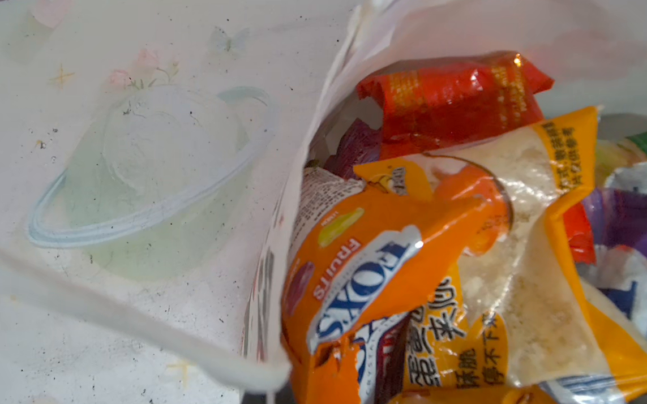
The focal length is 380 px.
Point (201,154) or point (359,244), which one's closer?
Point (359,244).
depth of point (298,218)
13.7 centimeters.
Which sits in front relative to the camera, point (493,256) or point (71,83)?
Point (493,256).
